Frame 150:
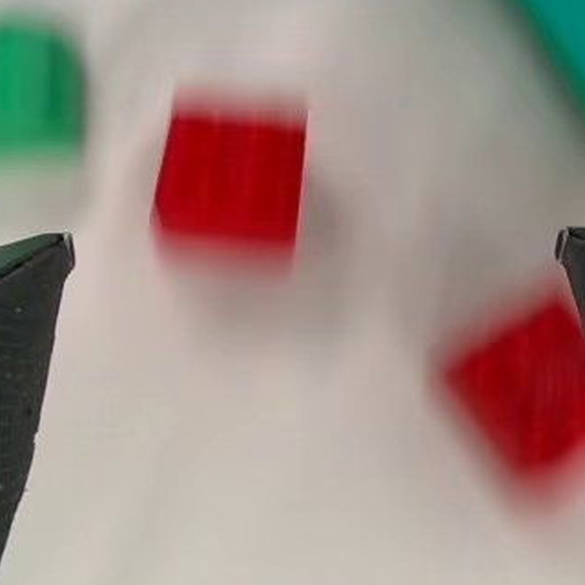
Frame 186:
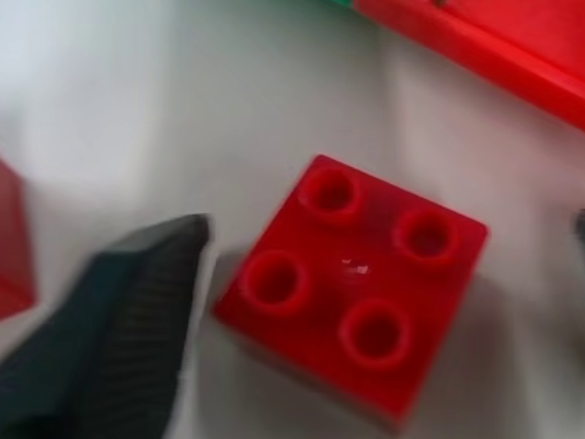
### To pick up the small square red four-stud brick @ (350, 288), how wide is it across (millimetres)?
32 mm

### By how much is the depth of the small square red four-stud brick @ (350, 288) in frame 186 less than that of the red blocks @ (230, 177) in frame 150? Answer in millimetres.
77 mm

